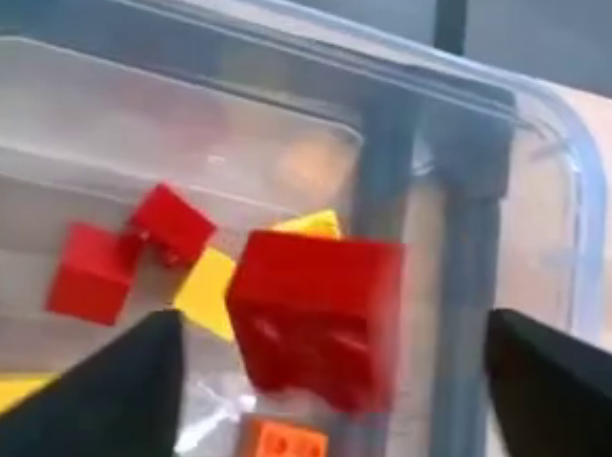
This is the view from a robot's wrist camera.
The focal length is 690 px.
From the camera's view, which side of the yellow block near (202,299) should I push, right or left, to slide it away from the small red cube block near (98,267)?

left

If the yellow block near (202,299) were pushed directly toward the centre of the photo, which way would it move in the image, left or right?

right

